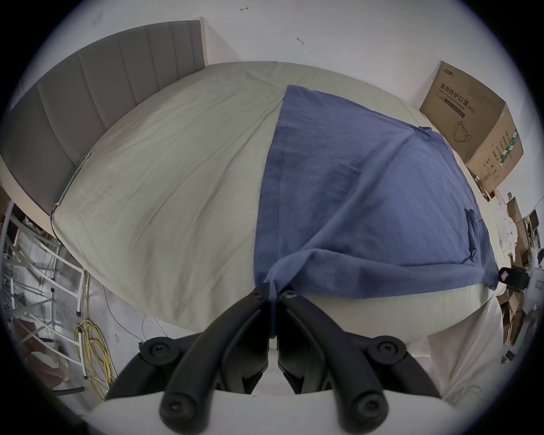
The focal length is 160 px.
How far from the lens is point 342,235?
146 mm

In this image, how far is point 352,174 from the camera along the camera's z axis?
19.2cm

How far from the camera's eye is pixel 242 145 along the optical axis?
206mm

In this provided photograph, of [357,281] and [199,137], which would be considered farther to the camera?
[199,137]

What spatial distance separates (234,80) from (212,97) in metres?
0.169

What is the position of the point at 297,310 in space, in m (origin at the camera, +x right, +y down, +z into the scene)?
(0.013, 0.047, 0.074)

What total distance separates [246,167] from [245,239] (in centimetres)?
9.0

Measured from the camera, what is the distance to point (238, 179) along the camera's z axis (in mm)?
175

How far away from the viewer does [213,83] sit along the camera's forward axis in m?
0.378

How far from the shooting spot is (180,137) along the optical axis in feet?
0.717

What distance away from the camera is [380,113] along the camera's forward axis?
1.108ft

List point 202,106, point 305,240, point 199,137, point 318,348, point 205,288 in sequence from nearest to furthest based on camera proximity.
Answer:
point 318,348 < point 205,288 < point 305,240 < point 199,137 < point 202,106

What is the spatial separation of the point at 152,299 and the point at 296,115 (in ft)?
1.127

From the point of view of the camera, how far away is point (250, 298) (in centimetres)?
8.6

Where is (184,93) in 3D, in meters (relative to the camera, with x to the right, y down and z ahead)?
(-0.267, -0.378, 0.344)

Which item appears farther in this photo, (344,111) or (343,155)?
(344,111)

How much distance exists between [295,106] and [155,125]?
303mm

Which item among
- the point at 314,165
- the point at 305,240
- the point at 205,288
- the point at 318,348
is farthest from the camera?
the point at 314,165

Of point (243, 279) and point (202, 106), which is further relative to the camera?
point (202, 106)

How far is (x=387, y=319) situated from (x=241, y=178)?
0.708 feet

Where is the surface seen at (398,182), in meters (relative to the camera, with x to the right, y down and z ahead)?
(0.186, -0.053, 0.187)

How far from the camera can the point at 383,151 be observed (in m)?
0.214

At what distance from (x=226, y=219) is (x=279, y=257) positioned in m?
0.061
